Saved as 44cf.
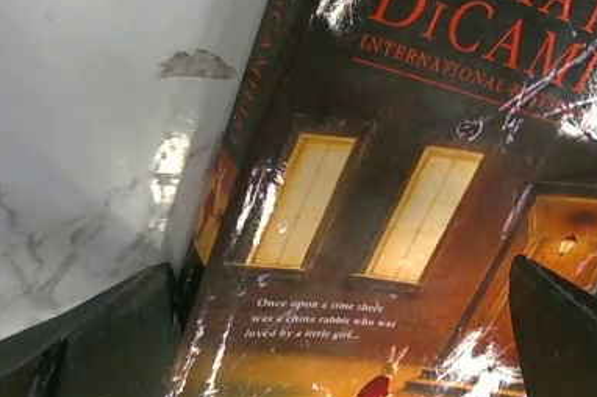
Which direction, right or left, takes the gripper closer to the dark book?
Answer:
right
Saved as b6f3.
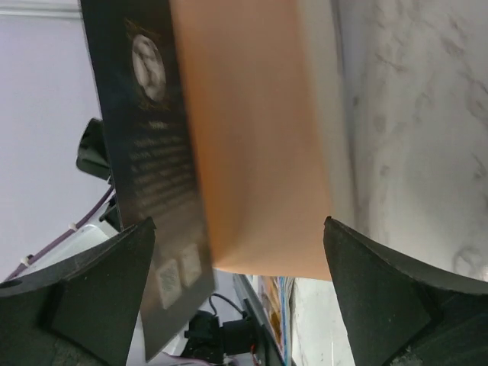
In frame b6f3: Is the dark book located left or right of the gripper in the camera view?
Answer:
left
